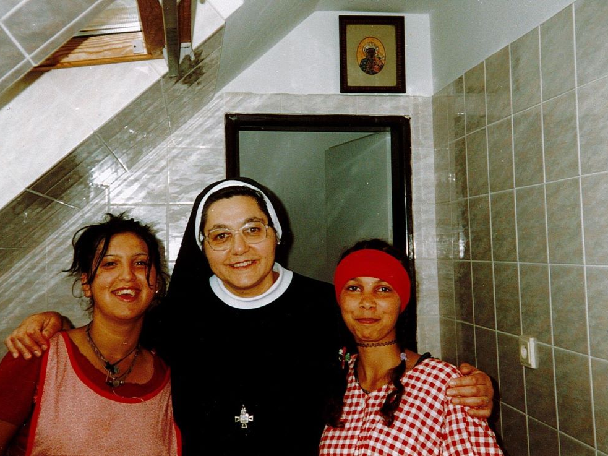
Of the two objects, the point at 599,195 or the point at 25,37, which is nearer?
the point at 25,37

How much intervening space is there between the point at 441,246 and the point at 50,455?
1.63 metres

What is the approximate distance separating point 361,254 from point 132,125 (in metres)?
0.79

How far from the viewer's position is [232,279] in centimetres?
132

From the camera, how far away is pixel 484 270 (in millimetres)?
1720

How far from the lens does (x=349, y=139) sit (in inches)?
127

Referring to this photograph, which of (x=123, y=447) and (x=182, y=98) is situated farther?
(x=182, y=98)

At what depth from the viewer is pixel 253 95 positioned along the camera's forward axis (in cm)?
208

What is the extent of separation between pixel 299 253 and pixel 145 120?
1.93 meters

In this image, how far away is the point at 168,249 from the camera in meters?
2.04

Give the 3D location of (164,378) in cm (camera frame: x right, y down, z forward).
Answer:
(-38, 41, 129)

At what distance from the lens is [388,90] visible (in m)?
2.14

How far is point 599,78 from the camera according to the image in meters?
1.16

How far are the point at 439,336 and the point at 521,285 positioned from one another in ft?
2.35

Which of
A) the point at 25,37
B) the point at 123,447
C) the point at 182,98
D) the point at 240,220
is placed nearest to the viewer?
the point at 25,37

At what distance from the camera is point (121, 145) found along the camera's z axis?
1.52m

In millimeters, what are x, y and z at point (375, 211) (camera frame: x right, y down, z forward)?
(364, -86, 2404)

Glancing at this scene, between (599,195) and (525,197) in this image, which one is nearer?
(599,195)

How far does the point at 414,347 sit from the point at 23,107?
175cm

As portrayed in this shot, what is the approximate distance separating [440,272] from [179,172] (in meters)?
1.24

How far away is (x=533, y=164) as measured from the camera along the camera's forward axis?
1.43 meters

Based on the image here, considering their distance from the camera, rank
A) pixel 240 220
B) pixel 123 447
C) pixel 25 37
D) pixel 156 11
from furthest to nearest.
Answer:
pixel 240 220 → pixel 123 447 → pixel 156 11 → pixel 25 37

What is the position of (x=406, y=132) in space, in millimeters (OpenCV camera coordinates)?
(468, -440, 2155)
